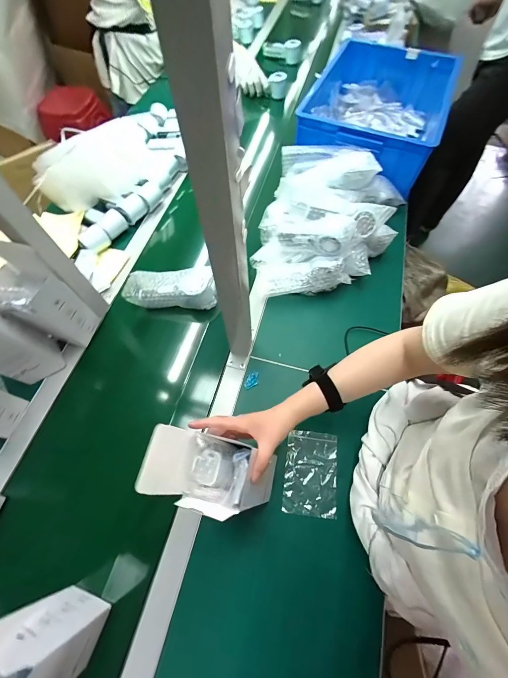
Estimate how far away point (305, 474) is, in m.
0.50
